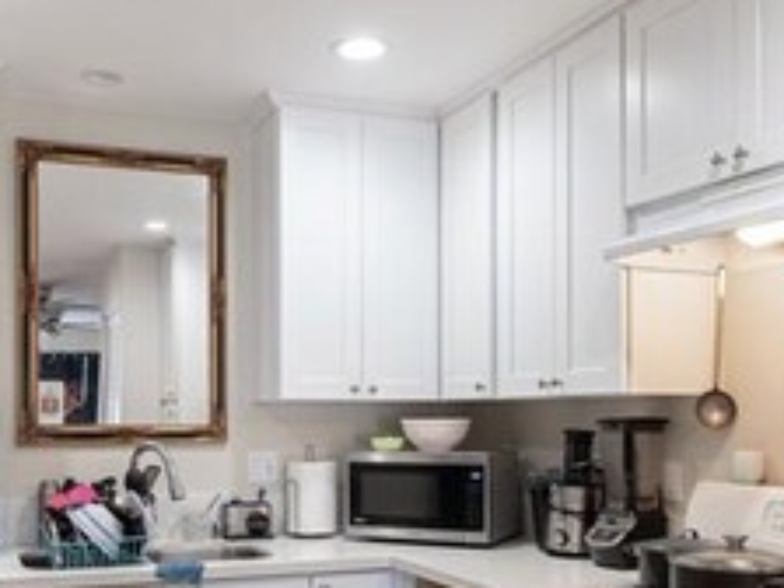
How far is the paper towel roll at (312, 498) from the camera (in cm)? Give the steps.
Edges: (313, 459), (313, 537)
True size: about 28.4 cm
Size in pixels = 537 - 459 = 78 px
Focal length: about 940 px
Distance from the camera = focal length * true size / size in pixels = 940 * 28.4 / 78 = 342.3 cm
